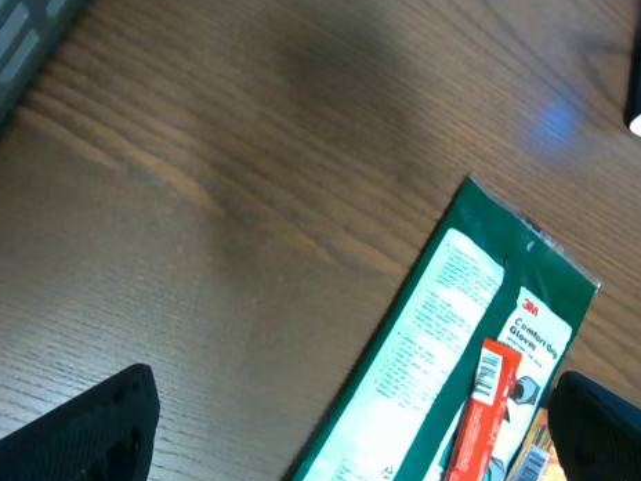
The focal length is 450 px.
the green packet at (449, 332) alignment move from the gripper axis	right 6.1 centimetres, then down 11.3 centimetres
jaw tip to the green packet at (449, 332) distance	20.9 centimetres
